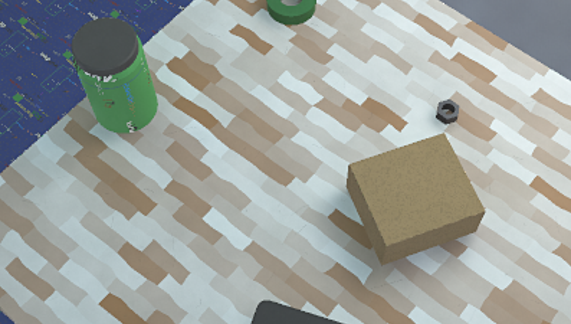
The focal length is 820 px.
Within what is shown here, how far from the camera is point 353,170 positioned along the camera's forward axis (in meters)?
0.92

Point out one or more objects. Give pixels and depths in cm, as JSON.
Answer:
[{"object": "box", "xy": [413, 198], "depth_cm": 89.7}, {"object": "jar", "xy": [114, 74], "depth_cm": 90.1}]

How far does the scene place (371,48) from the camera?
41.93 inches

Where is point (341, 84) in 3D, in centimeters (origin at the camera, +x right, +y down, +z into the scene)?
(7.2, -9.8, 103.9)

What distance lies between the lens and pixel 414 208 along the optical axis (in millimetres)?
891

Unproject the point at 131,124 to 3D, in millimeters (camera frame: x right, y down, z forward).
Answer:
(-183, -45, 988)

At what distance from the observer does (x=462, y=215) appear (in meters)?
0.89

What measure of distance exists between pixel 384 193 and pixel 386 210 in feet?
0.07

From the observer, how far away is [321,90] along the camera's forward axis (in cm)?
103.5

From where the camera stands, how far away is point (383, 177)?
2.985 ft

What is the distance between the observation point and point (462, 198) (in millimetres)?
896

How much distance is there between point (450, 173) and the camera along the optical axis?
2.989 feet
